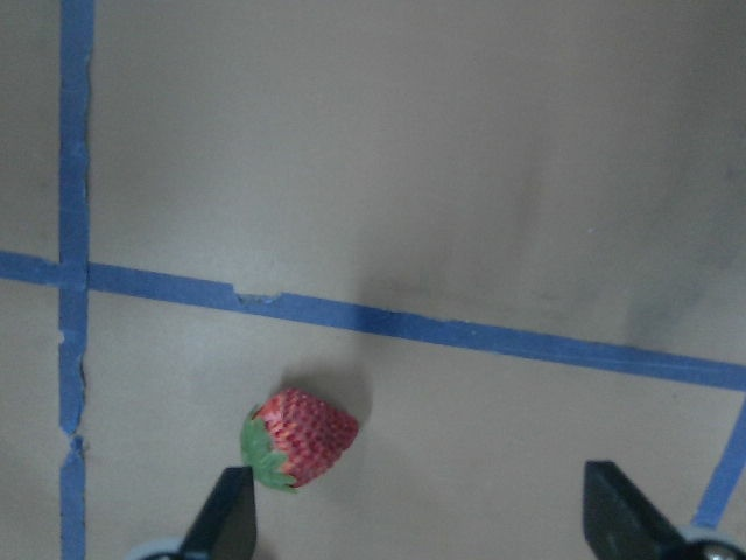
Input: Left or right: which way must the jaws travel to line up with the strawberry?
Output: left
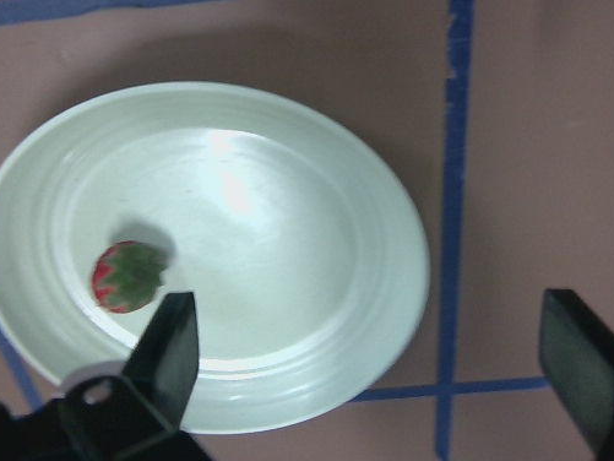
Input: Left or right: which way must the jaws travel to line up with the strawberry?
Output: left
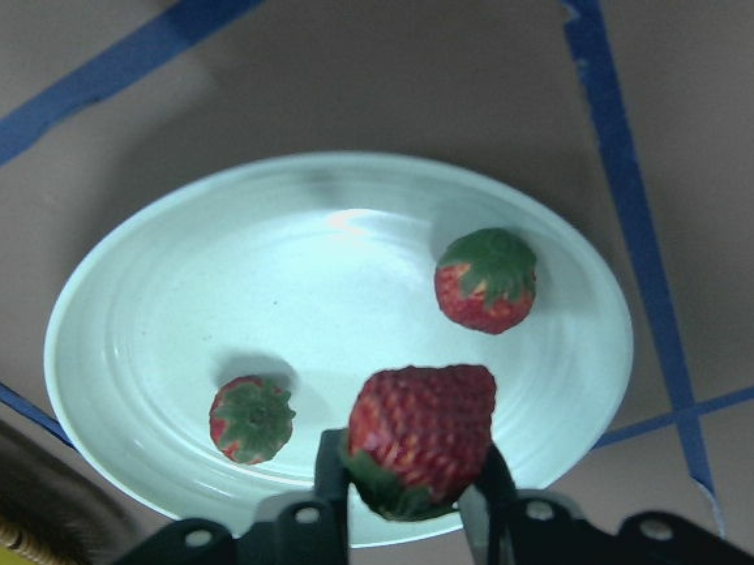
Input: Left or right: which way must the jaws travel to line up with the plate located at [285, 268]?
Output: left
